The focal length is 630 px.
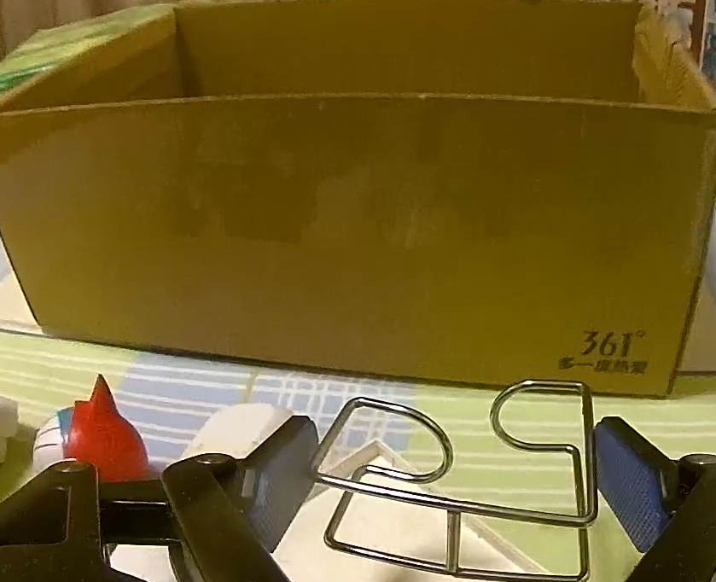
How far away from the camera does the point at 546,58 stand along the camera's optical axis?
1.213ft

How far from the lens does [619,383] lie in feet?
0.810

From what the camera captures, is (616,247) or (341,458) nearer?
(616,247)

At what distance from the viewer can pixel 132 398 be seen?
287mm

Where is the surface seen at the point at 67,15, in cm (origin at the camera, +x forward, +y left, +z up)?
(150.4, 82.0, 73.1)

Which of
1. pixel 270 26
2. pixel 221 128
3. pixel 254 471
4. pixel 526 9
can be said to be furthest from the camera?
pixel 270 26

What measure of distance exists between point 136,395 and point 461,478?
0.514 ft

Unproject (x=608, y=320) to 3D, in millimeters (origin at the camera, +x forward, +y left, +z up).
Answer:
(230, -95, -12)

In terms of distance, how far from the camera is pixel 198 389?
289 mm

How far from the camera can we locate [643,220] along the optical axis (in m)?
0.202

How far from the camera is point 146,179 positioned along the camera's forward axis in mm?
248

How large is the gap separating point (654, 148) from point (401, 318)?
118mm

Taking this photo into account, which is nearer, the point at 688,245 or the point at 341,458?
the point at 688,245

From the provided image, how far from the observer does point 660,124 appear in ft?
0.591

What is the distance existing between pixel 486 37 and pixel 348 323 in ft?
0.722

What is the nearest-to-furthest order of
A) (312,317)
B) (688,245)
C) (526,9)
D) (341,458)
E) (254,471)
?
(254,471)
(688,245)
(341,458)
(312,317)
(526,9)

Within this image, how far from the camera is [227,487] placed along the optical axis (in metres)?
0.096

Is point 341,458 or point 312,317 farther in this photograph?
point 312,317

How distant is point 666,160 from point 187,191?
6.97 inches

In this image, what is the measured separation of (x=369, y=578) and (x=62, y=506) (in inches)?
5.57

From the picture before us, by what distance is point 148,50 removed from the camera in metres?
0.399

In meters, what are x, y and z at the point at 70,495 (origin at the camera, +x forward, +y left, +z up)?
(0.081, 0.041, -0.028)

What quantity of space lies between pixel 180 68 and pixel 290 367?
26.4cm
